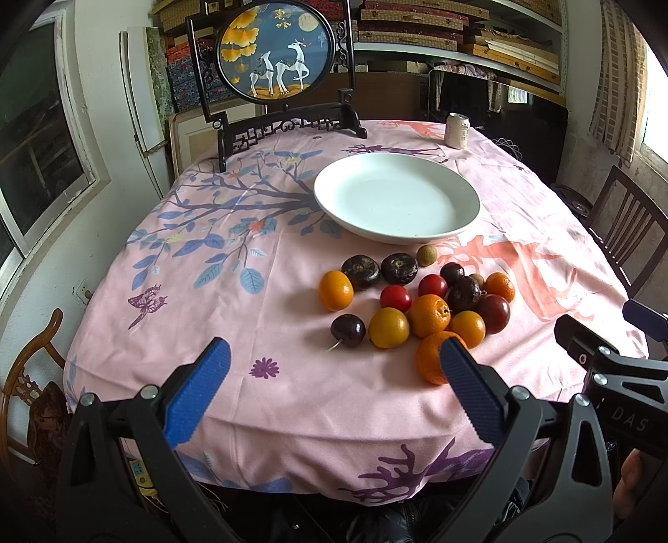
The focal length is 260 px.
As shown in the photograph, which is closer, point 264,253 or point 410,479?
point 410,479

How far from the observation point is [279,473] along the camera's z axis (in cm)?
14.7

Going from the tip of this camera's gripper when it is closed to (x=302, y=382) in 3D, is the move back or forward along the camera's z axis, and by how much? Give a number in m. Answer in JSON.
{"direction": "forward", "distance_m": 0.071}

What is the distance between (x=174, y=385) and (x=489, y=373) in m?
0.111

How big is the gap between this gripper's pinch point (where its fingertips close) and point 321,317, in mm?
124

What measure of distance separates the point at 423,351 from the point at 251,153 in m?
0.595

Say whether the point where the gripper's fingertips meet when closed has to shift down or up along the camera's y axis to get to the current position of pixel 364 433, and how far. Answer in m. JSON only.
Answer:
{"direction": "down", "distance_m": 0.088}

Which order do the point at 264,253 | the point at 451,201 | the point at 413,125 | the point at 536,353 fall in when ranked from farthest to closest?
1. the point at 413,125
2. the point at 451,201
3. the point at 264,253
4. the point at 536,353

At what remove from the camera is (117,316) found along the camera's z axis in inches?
9.89

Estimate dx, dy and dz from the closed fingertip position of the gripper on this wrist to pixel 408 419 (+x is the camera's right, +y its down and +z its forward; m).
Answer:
(0.057, 0.082, 0.032)

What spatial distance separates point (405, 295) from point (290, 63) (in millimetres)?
610

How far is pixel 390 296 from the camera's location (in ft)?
0.787

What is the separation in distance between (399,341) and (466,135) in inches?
23.68

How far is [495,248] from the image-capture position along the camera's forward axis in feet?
1.013

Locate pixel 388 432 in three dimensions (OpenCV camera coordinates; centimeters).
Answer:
(4.0, 12.3, 15.6)

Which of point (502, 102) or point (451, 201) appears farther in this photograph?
point (502, 102)

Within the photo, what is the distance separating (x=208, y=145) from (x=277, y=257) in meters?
1.337

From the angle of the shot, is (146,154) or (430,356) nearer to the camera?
(430,356)

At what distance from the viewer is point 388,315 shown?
21.8 centimetres

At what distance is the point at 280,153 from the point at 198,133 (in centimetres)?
105.1

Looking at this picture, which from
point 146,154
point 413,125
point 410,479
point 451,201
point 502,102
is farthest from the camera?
point 502,102

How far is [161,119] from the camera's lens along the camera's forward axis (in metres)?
1.134

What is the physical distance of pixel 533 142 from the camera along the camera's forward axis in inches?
40.99

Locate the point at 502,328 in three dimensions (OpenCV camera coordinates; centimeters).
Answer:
(16.6, 6.3, 20.8)

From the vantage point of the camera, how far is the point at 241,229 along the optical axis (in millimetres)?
364

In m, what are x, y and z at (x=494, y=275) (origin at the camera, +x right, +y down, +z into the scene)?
(0.176, 0.012, 0.242)

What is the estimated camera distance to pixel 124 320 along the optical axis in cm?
24.8
